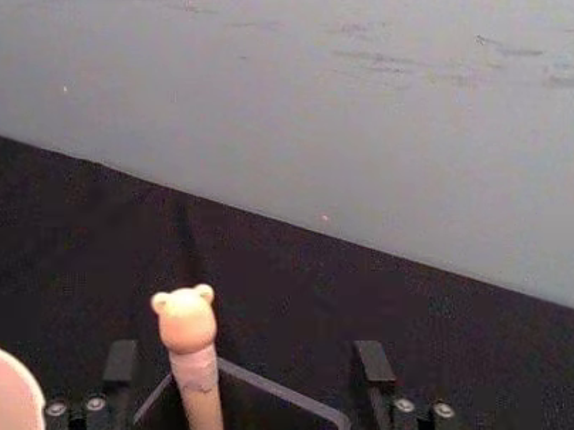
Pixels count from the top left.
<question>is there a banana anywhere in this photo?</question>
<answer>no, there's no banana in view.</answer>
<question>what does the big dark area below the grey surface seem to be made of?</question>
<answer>it looks like it's made of cloth.</answer>
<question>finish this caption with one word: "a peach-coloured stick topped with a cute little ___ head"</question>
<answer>bear</answer>
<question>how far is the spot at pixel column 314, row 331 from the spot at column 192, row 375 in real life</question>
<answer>Best guess: 0.222 meters.</answer>
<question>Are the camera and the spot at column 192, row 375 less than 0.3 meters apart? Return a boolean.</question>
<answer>true</answer>
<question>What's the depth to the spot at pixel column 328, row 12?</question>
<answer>That's 0.413 meters.</answer>
